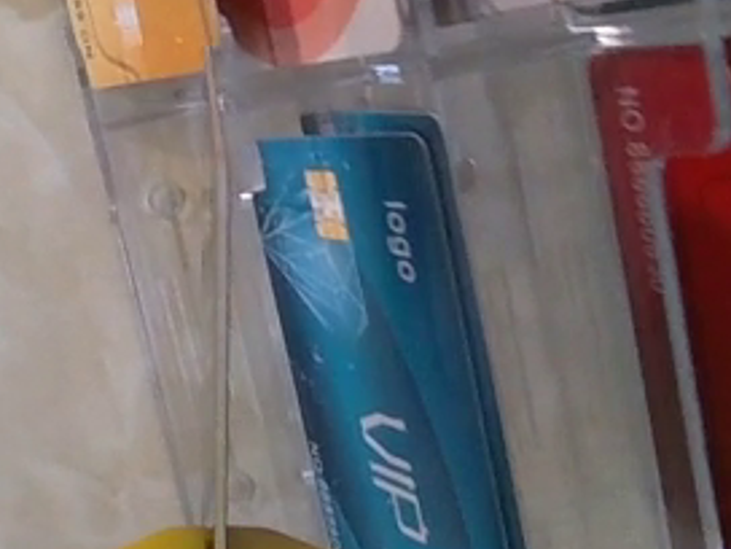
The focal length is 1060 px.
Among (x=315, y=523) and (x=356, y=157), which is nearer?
(x=356, y=157)

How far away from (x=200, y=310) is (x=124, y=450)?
1.33 inches

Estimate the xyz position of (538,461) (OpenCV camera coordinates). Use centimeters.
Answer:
(3.4, 3.8, 22.7)

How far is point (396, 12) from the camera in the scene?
0.440ft

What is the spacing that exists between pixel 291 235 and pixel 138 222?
0.048m

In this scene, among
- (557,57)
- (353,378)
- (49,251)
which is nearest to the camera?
(557,57)

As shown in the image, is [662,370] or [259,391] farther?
[259,391]

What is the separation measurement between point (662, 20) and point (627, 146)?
0.056 feet

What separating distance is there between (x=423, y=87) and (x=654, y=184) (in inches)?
1.22

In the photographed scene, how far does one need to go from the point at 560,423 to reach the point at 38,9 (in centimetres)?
13.4

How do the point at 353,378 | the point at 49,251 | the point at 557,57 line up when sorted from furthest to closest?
the point at 49,251 > the point at 353,378 > the point at 557,57

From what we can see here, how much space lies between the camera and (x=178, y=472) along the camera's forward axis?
0.721 ft

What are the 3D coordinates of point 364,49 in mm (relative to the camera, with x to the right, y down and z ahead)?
(0, -30, 141)

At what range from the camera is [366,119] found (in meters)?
0.149

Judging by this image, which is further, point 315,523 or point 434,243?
point 315,523

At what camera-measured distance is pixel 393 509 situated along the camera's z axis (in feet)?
0.567

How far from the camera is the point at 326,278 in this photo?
0.167 meters

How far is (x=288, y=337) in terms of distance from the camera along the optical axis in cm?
18.3

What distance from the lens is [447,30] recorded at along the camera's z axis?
140 mm

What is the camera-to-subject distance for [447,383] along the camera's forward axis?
0.150 m

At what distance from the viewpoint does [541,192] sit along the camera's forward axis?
20.8cm

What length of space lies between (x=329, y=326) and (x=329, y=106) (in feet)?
0.120

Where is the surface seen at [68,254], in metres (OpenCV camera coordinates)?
(-0.059, -0.004, 0.206)
